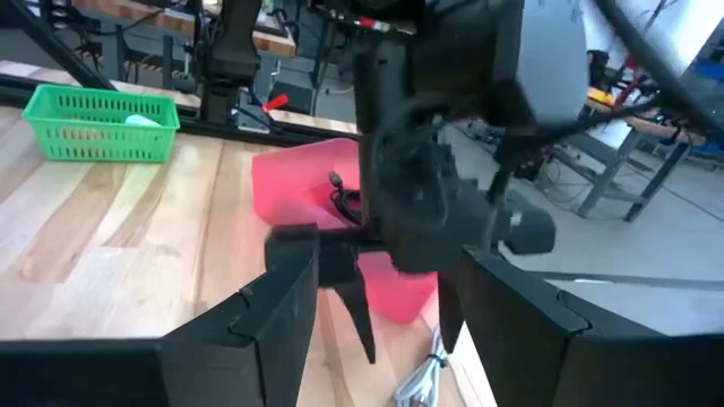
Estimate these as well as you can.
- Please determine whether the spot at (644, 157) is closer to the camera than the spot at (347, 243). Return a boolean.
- false
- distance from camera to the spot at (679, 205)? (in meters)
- 3.848 m
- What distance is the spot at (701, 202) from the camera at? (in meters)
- 3.742 m
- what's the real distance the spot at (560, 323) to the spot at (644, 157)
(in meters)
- 4.195 m
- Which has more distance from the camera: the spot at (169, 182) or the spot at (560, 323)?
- the spot at (169, 182)
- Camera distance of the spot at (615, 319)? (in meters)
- 0.063 m
